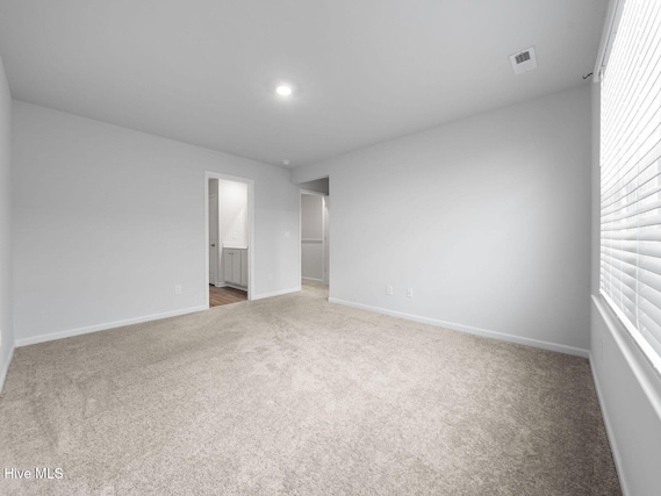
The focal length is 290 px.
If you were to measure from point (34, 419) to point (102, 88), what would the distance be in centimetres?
258

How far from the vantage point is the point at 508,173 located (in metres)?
2.89

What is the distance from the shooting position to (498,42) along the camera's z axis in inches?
77.3

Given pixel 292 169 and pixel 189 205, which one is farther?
pixel 292 169

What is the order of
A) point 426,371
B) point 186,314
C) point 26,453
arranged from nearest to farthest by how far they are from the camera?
1. point 26,453
2. point 426,371
3. point 186,314

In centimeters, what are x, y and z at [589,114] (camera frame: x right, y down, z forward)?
(222, -115, 247)

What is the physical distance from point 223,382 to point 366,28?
2592 millimetres

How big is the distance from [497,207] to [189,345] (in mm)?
3406

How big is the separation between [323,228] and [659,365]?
19.4ft

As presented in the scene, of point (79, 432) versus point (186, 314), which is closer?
point (79, 432)

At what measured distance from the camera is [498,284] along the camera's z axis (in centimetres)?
297

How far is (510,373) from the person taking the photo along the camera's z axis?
2.22 meters

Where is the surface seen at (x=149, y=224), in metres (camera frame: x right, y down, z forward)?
(-2.31, -0.30, 3.63)

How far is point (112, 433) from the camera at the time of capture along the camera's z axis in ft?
5.03

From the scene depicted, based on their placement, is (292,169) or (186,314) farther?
(292,169)

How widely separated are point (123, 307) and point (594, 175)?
16.1 ft

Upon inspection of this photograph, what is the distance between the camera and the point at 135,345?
2.78 meters

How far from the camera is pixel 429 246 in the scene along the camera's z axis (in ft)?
11.5

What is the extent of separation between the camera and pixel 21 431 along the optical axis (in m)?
1.54

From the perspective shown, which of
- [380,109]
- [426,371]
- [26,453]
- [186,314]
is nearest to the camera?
[26,453]

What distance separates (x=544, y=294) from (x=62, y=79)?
4.66 meters

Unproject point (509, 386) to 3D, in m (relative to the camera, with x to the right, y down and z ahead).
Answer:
(1.26, 0.98, 2.03)

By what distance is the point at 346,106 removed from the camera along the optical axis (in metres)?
2.87
